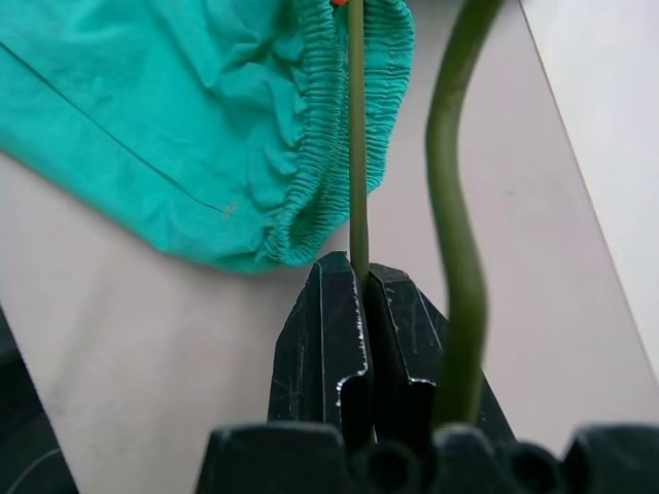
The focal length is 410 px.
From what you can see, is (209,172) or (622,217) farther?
(622,217)

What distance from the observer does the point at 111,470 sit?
0.178 metres

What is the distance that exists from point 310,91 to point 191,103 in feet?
0.284

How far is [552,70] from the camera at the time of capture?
0.322m

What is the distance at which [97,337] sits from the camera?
180mm

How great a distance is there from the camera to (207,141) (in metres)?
0.202

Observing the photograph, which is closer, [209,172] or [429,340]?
[429,340]

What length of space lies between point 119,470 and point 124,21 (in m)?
0.214

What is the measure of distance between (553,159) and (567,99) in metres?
0.057

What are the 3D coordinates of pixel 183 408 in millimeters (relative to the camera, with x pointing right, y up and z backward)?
(-66, -76, -188)

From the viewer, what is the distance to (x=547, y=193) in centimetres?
30.1

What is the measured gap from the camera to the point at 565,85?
32.5 cm

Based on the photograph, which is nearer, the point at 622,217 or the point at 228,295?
the point at 228,295

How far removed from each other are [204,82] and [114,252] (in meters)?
0.094

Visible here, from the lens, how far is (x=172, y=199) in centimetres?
19.1

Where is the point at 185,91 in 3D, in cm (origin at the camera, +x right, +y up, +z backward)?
(-7.1, 7.8, -20.5)

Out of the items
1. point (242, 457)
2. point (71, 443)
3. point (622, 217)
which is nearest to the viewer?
point (242, 457)

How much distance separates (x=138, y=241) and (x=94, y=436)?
8.8cm

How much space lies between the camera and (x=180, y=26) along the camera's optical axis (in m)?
0.208

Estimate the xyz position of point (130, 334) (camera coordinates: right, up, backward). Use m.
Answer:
(-0.089, -0.041, -0.183)

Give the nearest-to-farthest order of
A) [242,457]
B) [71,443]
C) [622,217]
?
1. [242,457]
2. [71,443]
3. [622,217]

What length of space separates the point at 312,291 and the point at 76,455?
0.167 metres

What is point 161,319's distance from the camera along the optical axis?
0.188m
